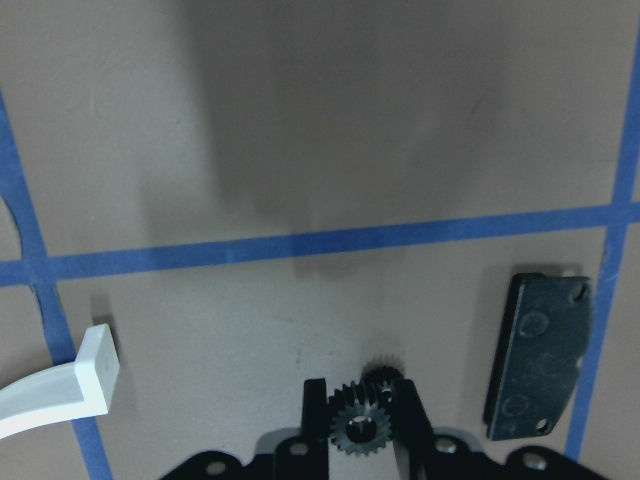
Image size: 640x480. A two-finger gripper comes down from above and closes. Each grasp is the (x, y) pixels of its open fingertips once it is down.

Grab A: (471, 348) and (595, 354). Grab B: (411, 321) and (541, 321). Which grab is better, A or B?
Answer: A

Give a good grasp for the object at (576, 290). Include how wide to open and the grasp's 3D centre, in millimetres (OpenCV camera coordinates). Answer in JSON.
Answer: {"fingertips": [[472, 359], [594, 350]], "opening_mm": 64, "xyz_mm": [103, 55, 225]}

